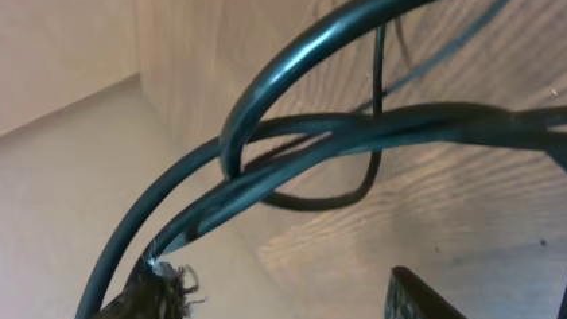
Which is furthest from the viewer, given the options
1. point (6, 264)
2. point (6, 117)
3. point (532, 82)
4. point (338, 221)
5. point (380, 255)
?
point (6, 264)

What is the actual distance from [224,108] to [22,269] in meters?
0.45

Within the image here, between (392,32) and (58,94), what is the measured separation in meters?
0.58

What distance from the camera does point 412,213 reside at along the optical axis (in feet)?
1.07

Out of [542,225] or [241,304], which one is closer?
[542,225]

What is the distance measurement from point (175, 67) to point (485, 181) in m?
0.45

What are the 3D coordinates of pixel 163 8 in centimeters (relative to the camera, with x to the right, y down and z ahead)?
(-14.1, -17.8, 50.4)

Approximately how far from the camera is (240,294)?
30.84 inches

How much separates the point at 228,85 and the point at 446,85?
0.940 feet

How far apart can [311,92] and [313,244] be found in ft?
0.80

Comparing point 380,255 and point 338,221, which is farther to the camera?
point 338,221

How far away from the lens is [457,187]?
27.3 centimetres

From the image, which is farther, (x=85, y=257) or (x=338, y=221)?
(x=85, y=257)

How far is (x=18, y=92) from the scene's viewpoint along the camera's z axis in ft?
1.94

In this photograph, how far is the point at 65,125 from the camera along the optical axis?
0.77 meters

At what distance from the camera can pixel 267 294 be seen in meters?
0.79

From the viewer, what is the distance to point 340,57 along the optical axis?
0.966 feet

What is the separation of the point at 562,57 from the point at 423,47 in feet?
0.23

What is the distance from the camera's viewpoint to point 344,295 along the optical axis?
1.786 feet

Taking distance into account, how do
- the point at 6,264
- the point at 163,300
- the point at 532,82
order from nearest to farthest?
the point at 163,300 < the point at 532,82 < the point at 6,264

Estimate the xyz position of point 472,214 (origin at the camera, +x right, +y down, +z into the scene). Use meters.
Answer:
(0.119, 0.034, 0.277)

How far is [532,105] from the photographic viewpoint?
200 mm

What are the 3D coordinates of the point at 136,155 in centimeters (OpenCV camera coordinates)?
(-26.6, -0.8, 79.5)
